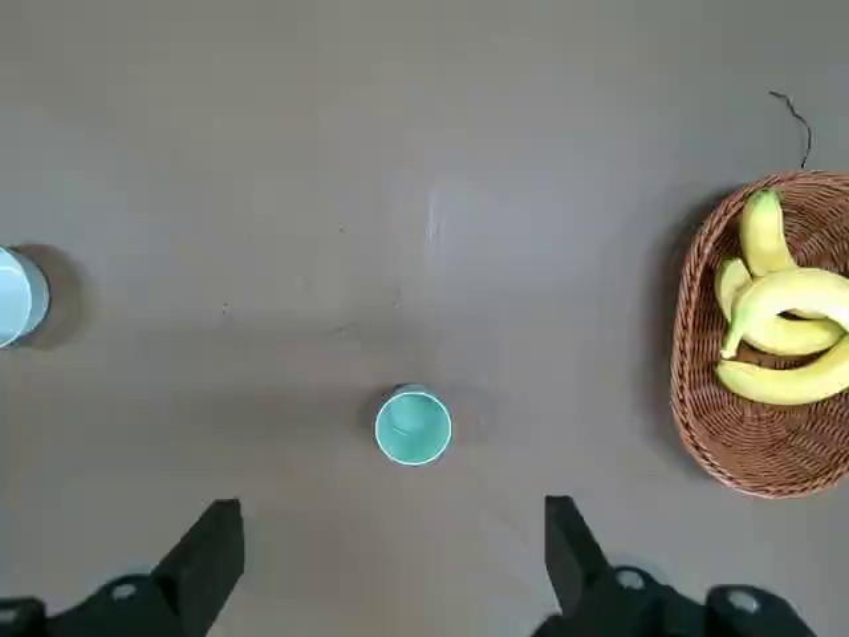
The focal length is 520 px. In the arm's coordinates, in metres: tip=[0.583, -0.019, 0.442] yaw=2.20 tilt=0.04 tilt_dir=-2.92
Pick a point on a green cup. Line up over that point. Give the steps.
Green cup: pixel (414, 421)
Where the gripper would land: (414, 337)
Error right in the image ≈ -0.002 m
Error up in the image ≈ -0.094 m
Image right, in the arm's axes = (cos(yaw), sin(yaw)) = (cos(2.20), sin(2.20)) = (-0.589, 0.808)
Image up, in the arm's axes = (-sin(yaw), cos(yaw)) = (-0.808, -0.589)
Move = error right * image right + error up * image up = -0.002 * (-0.589, 0.808) + (-0.094) * (-0.808, -0.589) = (0.077, 0.054) m
Goal = tip + move = (0.583, -0.019) + (0.077, 0.054) = (0.660, 0.035) m
Distance to move = sqrt(0.077^2 + 0.054^2) = 0.094 m
Lined up before the move (within 0.02 m)? 0.094 >= 0.02, so no
